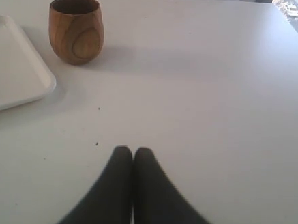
From the viewpoint of this photo, the wooden cup at (76, 30) is 45.3 cm away.
Between the point at (178, 130) and the point at (228, 193), the one that lies farther from the camera is the point at (178, 130).
Measured point to point, the point at (91, 48) and the wooden cup at (76, 30) are 3.6 cm apart.
From the lens, the point at (124, 65) is about 49.6 cm away.
Of the two, the point at (91, 48) and the point at (118, 195), the farther is the point at (91, 48).
The straight-line distance between the point at (228, 193) and the point at (178, 130) is 9.3 cm.
